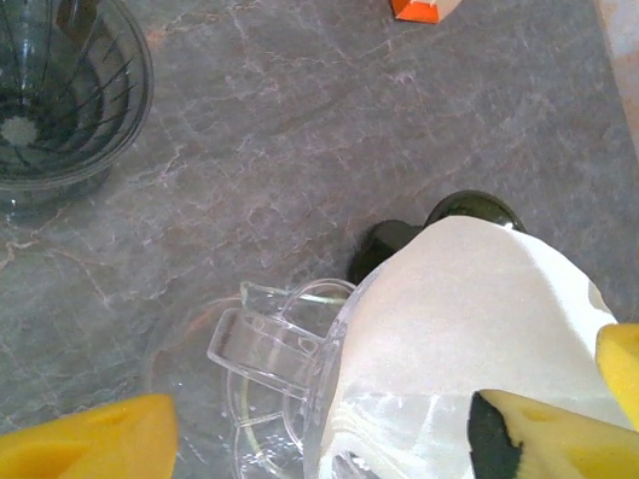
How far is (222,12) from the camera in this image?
32.5 cm

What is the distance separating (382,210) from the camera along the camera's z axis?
1.207ft

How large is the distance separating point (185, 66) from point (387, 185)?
17.0 cm

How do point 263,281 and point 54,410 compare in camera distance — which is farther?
point 263,281

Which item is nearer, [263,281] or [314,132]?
[263,281]

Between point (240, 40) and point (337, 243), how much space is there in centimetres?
15.7

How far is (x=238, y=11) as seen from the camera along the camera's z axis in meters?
0.331

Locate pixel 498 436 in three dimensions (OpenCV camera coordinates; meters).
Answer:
(0.029, 0.032, 0.078)

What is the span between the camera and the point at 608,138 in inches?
21.90

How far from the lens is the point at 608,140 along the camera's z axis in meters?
0.556

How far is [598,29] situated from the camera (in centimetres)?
59.0

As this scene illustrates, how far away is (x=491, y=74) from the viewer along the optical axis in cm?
46.3

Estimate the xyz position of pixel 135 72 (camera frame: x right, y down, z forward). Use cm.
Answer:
(-8.2, -7.4, 21.0)

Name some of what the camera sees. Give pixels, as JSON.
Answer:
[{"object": "clear dripper", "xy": [273, 408]}, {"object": "white filter", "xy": [466, 336]}]

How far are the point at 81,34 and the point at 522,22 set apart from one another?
1.504 feet

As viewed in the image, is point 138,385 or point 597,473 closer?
point 597,473

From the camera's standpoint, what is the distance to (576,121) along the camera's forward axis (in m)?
0.529

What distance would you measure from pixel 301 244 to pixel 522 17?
381 millimetres
